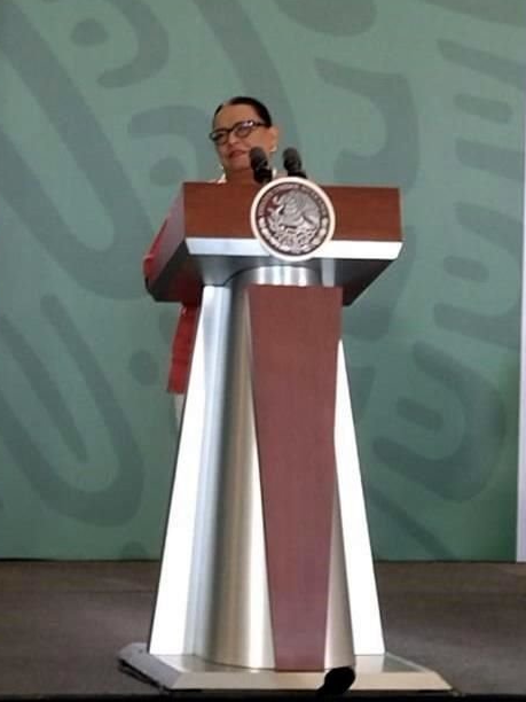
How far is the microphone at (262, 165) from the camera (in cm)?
636.7
